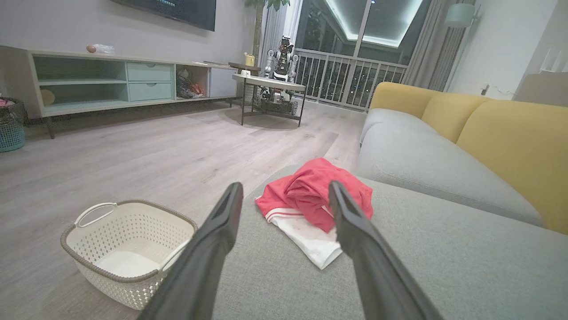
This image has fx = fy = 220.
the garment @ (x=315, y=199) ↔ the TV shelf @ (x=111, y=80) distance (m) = 1.84
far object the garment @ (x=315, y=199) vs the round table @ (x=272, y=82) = round table
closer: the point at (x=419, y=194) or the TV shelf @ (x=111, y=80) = point at (x=419, y=194)
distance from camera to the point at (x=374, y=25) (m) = 3.01
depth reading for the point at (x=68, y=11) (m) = 1.33
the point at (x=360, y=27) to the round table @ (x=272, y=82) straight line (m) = 2.06
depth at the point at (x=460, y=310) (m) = 0.25
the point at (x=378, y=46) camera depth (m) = 3.07
